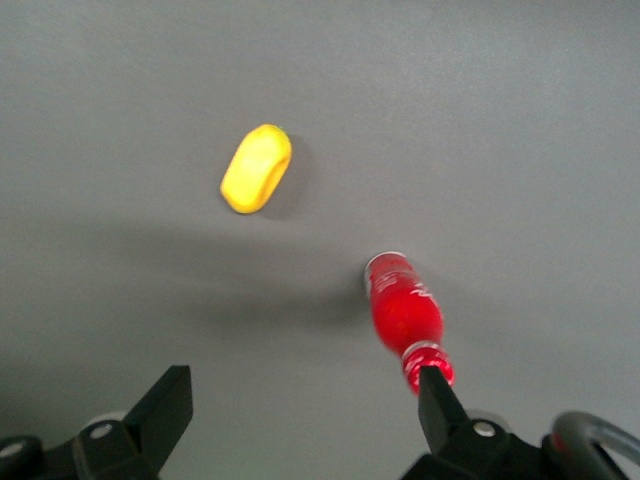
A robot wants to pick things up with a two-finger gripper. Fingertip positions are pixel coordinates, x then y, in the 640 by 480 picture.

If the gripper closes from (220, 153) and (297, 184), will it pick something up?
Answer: Yes

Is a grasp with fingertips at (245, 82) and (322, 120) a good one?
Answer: No

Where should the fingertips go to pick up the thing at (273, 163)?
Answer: [[229, 152], [288, 185]]

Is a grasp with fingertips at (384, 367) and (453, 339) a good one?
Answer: Yes

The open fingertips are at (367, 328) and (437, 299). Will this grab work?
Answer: No

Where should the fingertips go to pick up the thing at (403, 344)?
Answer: [[372, 350], [456, 325]]

